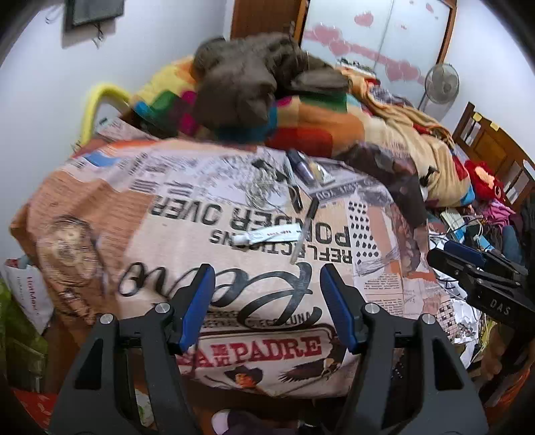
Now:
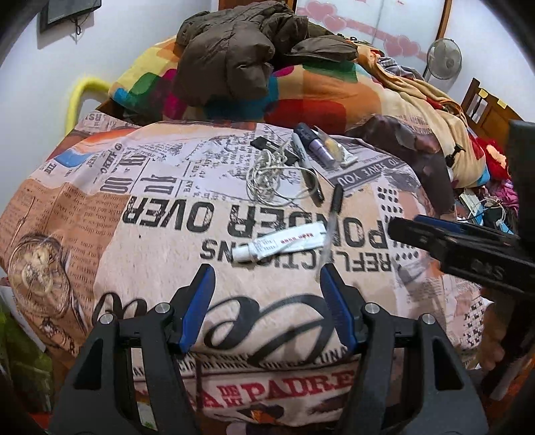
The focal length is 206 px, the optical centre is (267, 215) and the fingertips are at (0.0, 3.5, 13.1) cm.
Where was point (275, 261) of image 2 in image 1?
[262, 247]
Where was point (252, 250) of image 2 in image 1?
[246, 238]
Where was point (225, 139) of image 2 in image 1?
[232, 158]
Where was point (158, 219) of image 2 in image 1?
[179, 213]
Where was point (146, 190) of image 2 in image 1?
[169, 192]
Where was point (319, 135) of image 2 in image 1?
[305, 159]
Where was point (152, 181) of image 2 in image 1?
[173, 186]
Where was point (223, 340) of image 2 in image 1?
[220, 298]
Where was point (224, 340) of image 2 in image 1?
[221, 298]
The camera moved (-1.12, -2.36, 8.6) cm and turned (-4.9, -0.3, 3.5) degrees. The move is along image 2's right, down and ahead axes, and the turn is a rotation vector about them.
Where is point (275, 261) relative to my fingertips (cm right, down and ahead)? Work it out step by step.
Same point in image 1: (262, 247)
Lens distortion: small
With the camera's turn undone = (262, 247) rotated by (4.9, 0.3, -3.5) degrees = (265, 229)
Shift in y = 229 - 261 = -32 px
Pixels from centre = 229 - 215 = 14 px
Depth = (focal length * move down - pixels from centre * move ahead) / shift = (206 * (-2.36) - 14 * 8.6) / (-32) = (-486.16 - 120.4) / (-32) = -606.56 / (-32) = 19.0 cm
Right of the camera = (x - centre x) * depth / focal length = (275 - 267) * 19.0 / 206 = 0.7 cm
Down from the camera = (y - centre y) * depth / focal length = (261 - 215) * 19.0 / 206 = 4.2 cm
Offset = (right, down, depth) - fingertips = (0.7, 4.2, 19.0) - (0.0, 3.5, 13.1) = (0.7, 0.7, 5.9) cm
Would closing now pinch that exact spot? no
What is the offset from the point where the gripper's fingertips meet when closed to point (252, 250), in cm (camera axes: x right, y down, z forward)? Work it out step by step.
Same point in image 1: (246, 238)
Lens distortion: small
With the camera's turn undone = (246, 238) rotated by (4.9, 0.3, -3.5) degrees = (248, 221)
Shift in y = 221 - 250 = -29 px
Pixels from centre = 221 - 215 = 6 px
Depth = (focal length * move down - pixels from centre * move ahead) / shift = (206 * (-2.36) - 6 * 8.6) / (-29) = (-486.16 - 51.6) / (-29) = -537.76 / (-29) = 18.5 cm
Right of the camera = (x - centre x) * depth / focal length = (252 - 267) * 18.5 / 206 = -1.3 cm
Down from the camera = (y - centre y) * depth / focal length = (250 - 215) * 18.5 / 206 = 3.1 cm
Offset = (right, down, depth) - fingertips = (-1.3, 3.1, 18.5) - (0.0, 3.5, 13.1) = (-1.3, -0.4, 5.4) cm
Would closing now pinch that exact spot? no
